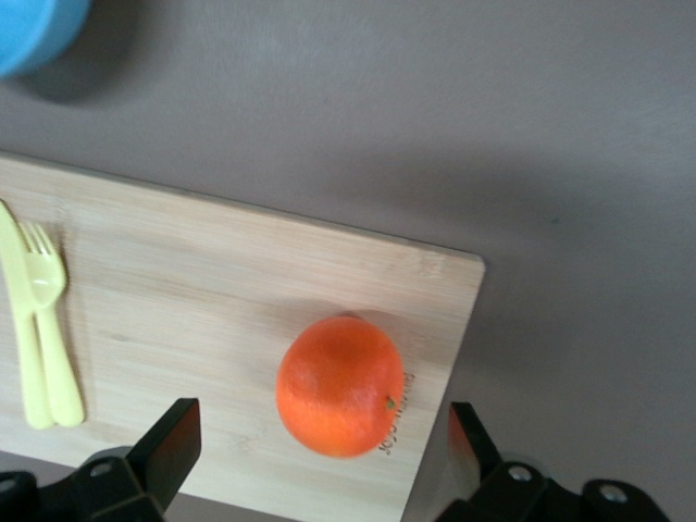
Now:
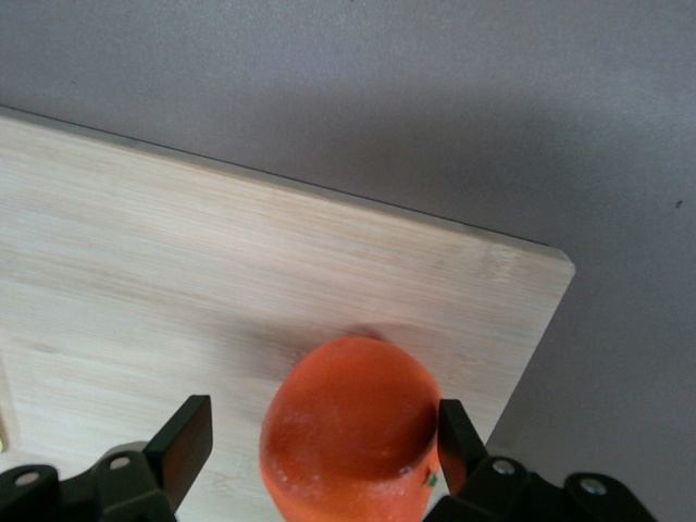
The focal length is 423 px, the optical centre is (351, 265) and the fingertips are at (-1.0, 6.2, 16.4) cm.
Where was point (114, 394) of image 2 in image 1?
[167, 372]
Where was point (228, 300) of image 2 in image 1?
[249, 297]
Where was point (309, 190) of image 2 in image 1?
[302, 220]
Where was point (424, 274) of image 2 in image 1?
[382, 274]
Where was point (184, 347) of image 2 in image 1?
[218, 333]
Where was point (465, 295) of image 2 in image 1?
[412, 288]
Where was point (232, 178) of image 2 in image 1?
[251, 213]
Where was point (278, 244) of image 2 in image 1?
[283, 256]
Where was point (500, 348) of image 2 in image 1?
[441, 327]
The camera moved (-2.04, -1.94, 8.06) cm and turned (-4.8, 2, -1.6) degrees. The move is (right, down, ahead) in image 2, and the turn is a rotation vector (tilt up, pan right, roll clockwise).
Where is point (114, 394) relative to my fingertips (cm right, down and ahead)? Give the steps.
Match in image 1: (167, 372)
Lens distortion: small
Corrected for the turn = (167, 372) rotated by (4.8, -2, 1.6) degrees = (150, 331)
Shift in y = 331 - 394 = -63 px
Pixels from centre = 331 - 265 = 66 px
Depth = (focal length * move down - pixels from centre * move ahead) / shift = (423 * (-1.94) - 66 * 8.06) / (-63) = (-820.62 - 531.96) / (-63) = -1352.58 / (-63) = 21.5 cm
Right of the camera = (x - centre x) * depth / focal length = (114 - 351) * 21.5 / 423 = -12.0 cm
Down from the camera = (y - centre y) * depth / focal length = (394 - 265) * 21.5 / 423 = 6.6 cm
From the fingertips = (right, down, depth) - fingertips = (-12.0, 6.6, 21.5) - (-1.0, 6.2, 16.4) = (-11.0, 0.4, 5.1) cm
Between the fingers? no
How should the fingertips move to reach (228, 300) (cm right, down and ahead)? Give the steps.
Match in image 1: (249, 297)
Lens distortion: small
Corrected for the turn = (249, 297) rotated by (4.8, -2, 1.6) degrees = (233, 259)
Shift in y = 259 - 300 = -41 px
Pixels from centre = 259 - 265 = -6 px
Depth = (focal length * move down - pixels from centre * move ahead) / shift = (423 * (-1.94) - (-6) * 8.06) / (-41) = (-820.62 - (-48.36)) / (-41) = -772.26 / (-41) = 18.8 cm
Right of the camera = (x - centre x) * depth / focal length = (228 - 351) * 18.8 / 423 = -5.5 cm
Down from the camera = (y - centre y) * depth / focal length = (300 - 265) * 18.8 / 423 = 1.6 cm
From the fingertips = (right, down, depth) - fingertips = (-5.5, 1.6, 18.8) - (-1.0, 6.2, 16.4) = (-4.5, -4.6, 2.4) cm
Between the fingers? no
